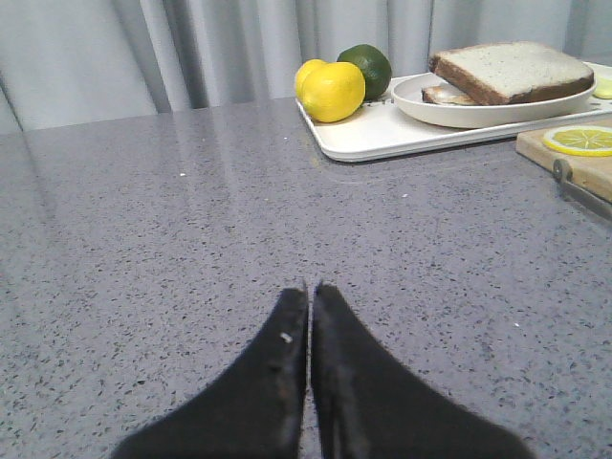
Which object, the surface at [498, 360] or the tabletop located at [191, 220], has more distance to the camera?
The tabletop located at [191, 220].
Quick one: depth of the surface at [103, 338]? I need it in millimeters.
239 mm.
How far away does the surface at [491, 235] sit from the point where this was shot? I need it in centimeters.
27.9 cm.
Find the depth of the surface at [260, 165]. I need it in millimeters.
440 mm.
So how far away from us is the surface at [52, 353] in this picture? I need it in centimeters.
23.4 cm.
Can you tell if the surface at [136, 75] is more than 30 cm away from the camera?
Yes.
